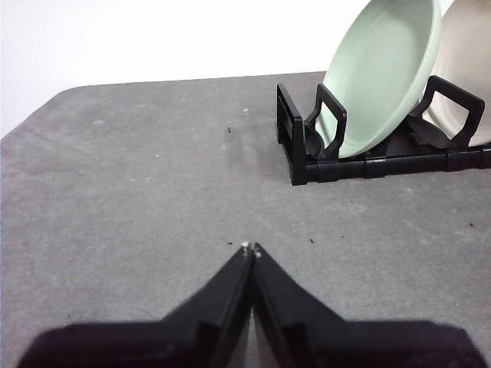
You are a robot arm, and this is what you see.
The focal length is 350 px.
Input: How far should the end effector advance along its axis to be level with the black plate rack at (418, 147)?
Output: 31.0 cm from the fingertips.
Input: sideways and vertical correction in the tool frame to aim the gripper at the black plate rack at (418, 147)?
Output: Move 20.3 cm right and 3.6 cm down.
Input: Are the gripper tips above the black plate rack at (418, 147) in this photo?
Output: No.
